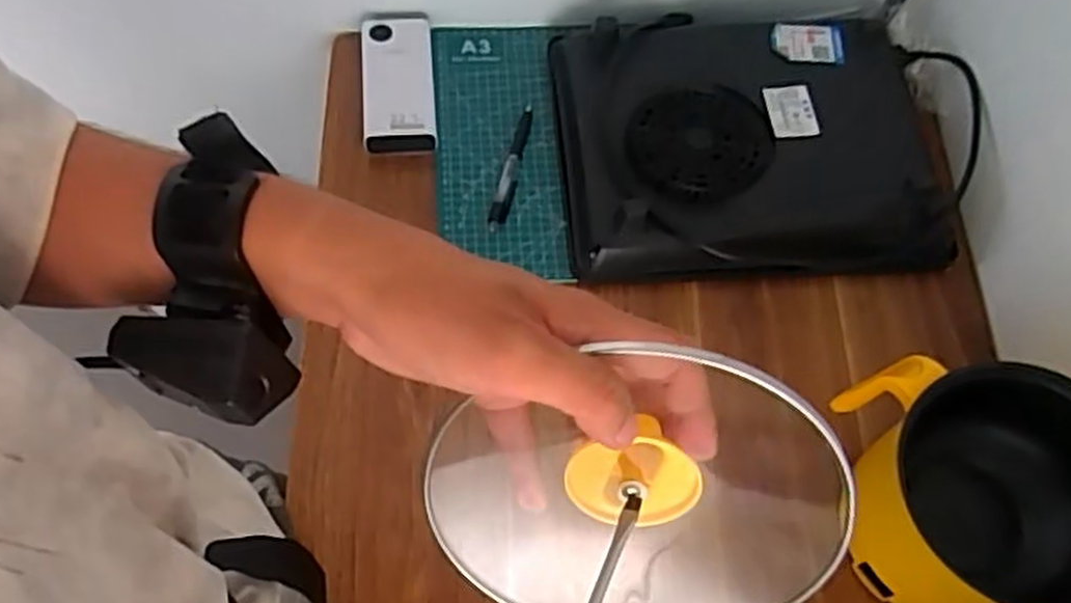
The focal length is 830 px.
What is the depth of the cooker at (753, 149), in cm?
77.3
